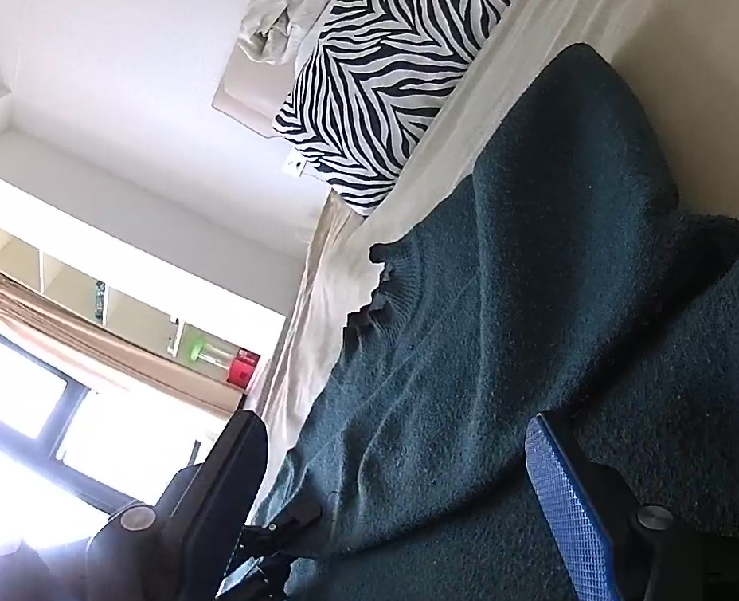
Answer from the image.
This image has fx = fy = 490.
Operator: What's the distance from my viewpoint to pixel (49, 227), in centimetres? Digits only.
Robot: 235.1
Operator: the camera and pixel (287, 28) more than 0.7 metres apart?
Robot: Yes
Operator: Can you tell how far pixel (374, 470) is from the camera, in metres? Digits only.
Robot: 0.266
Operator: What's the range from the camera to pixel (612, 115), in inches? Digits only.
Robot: 7.0
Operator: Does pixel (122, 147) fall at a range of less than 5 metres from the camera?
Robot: Yes
